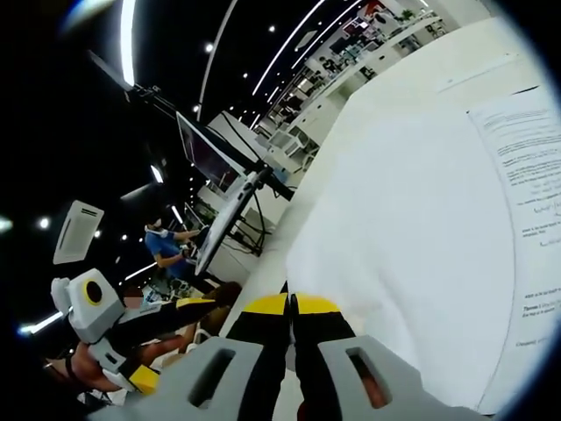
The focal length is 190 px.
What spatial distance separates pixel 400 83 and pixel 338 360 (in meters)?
0.630

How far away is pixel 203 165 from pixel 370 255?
54.7cm

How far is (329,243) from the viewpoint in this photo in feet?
0.842

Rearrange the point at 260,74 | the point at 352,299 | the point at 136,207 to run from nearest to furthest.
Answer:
the point at 352,299, the point at 136,207, the point at 260,74

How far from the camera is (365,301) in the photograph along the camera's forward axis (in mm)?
146

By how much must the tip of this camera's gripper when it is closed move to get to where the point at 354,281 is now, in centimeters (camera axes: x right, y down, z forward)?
(6.5, 0.7, 4.8)

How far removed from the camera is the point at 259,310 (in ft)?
0.273

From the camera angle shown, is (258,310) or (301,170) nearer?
(258,310)

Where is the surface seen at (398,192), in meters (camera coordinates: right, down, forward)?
(0.133, -0.027, 0.193)

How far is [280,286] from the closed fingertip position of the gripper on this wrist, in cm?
17.6

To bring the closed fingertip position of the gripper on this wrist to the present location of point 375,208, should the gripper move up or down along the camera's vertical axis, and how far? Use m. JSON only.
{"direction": "up", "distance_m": 0.070}

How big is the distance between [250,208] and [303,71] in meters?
4.852

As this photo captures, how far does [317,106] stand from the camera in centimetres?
224.8

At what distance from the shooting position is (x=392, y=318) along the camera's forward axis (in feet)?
0.365

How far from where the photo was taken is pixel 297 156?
329.0cm

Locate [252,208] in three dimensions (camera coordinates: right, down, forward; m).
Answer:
(-0.366, -0.067, 1.897)

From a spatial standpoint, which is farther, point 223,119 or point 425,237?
point 223,119

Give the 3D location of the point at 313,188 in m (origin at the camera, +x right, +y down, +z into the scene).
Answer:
(0.063, -0.064, 0.443)

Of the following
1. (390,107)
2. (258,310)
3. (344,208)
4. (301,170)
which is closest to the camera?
(258,310)

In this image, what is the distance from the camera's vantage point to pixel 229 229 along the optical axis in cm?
39.0

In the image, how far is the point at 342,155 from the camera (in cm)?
41.3

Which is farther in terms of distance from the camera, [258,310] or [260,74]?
[260,74]

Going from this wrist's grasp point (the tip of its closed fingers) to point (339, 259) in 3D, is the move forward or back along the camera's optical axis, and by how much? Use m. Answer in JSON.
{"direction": "forward", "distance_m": 0.092}

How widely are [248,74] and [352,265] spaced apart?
5.339 m

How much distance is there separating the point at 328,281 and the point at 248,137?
4602 millimetres

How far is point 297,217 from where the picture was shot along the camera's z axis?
1.347ft

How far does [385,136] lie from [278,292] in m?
0.343
